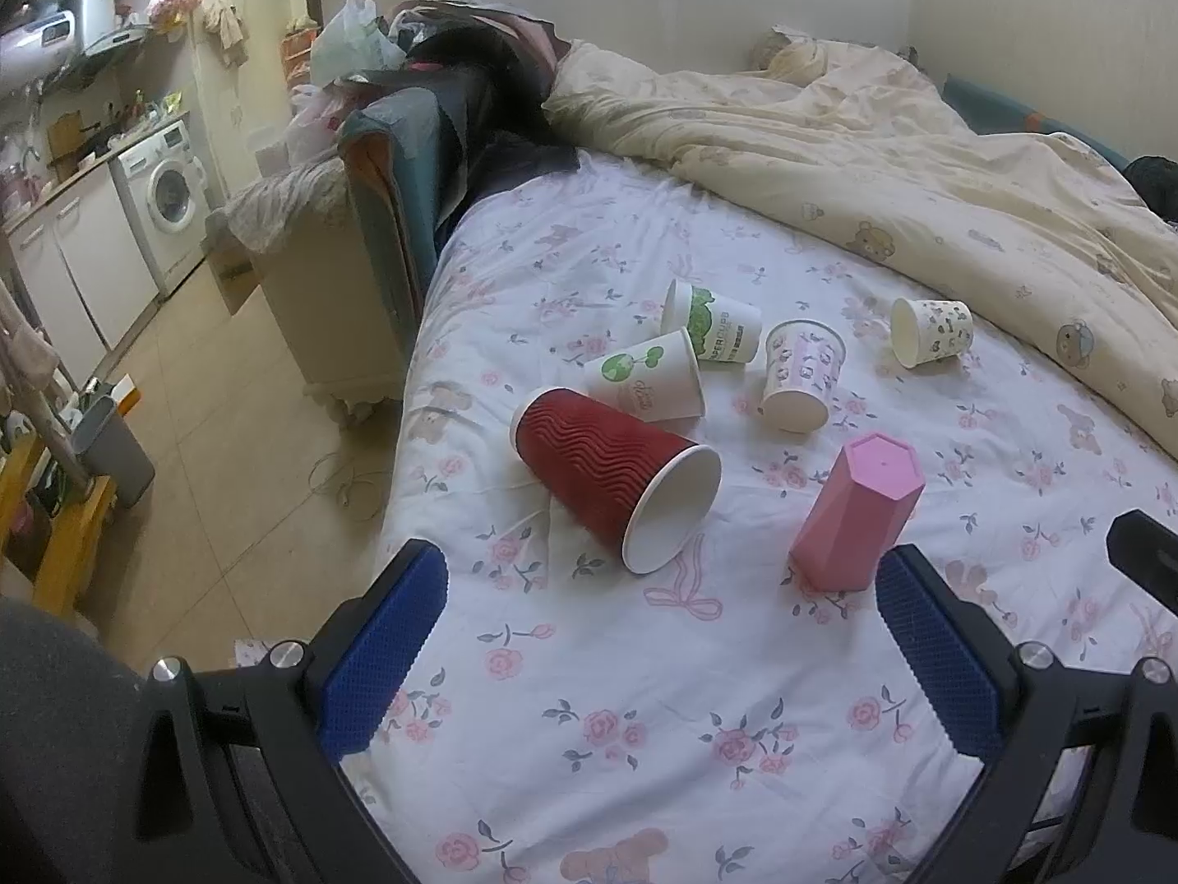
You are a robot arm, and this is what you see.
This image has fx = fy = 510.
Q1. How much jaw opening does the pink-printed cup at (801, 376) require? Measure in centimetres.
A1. around 5.8 cm

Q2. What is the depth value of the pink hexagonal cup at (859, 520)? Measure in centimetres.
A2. around 26.1 cm

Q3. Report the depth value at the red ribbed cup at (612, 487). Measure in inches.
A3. around 10.7 in

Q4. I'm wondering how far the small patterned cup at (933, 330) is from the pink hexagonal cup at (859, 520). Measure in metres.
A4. around 0.257 m

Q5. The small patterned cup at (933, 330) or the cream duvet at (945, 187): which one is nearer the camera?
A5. the small patterned cup

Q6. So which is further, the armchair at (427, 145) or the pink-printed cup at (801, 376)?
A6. the armchair

